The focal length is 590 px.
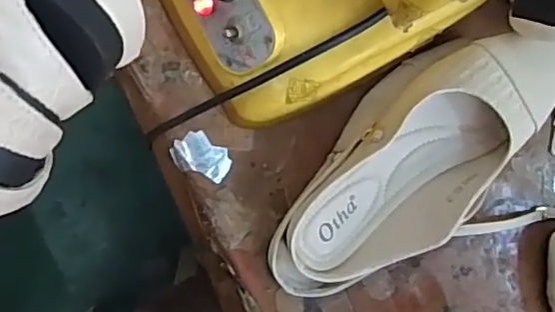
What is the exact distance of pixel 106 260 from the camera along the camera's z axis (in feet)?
3.665

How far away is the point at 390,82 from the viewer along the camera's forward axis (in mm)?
432

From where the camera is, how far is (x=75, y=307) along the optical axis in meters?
1.111

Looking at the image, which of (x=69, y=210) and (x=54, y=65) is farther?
(x=69, y=210)

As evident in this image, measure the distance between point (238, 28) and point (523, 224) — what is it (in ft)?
0.915

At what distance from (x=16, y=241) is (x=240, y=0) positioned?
2.863 ft

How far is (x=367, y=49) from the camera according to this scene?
14.92 inches

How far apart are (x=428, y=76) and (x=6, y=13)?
28.7cm

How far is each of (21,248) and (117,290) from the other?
18.9 cm

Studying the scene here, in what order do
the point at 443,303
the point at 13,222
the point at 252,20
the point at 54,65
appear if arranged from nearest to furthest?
the point at 54,65 < the point at 252,20 < the point at 443,303 < the point at 13,222

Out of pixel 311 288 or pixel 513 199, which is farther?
pixel 513 199

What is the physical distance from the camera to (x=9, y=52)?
0.643 ft

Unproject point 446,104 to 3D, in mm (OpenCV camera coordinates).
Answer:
(119, -36, 418)

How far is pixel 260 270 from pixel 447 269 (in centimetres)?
15.0

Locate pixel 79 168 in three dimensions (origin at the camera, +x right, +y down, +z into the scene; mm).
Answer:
(-368, 23, 1104)

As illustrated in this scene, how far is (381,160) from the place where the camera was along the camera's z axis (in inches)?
16.52

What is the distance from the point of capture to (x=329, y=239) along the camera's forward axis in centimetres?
42.1

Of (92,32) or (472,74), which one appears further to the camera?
(472,74)

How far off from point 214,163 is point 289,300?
120mm

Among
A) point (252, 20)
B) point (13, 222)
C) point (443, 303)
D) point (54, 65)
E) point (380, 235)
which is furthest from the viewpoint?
point (13, 222)

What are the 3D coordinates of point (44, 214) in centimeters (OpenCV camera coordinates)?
(-42.9, 10.7, 109.2)

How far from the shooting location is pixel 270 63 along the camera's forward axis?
1.268 ft

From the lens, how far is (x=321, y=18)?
0.375 meters
